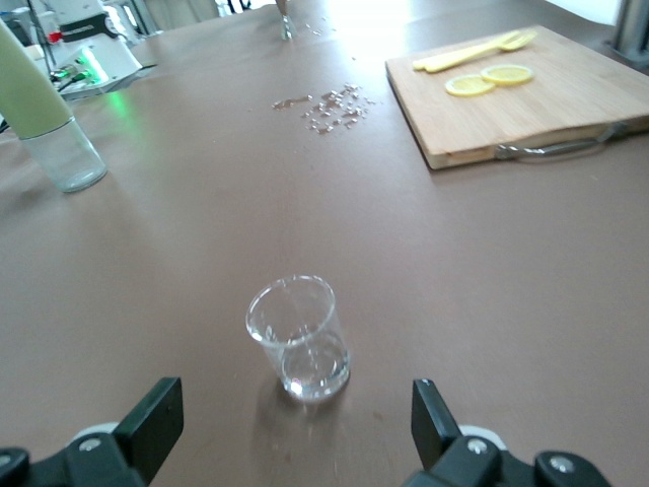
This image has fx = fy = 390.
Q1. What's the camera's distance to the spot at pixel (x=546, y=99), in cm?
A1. The spot at pixel (x=546, y=99) sits about 40.7cm away.

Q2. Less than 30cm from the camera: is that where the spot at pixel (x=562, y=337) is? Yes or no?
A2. yes

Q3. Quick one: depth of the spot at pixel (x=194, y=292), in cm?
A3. Looks like 32.4cm.

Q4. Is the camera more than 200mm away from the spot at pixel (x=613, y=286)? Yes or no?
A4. yes

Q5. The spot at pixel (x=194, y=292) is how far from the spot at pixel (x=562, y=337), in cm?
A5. Just about 26.5cm.

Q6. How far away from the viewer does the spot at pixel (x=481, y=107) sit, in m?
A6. Close to 0.424m.

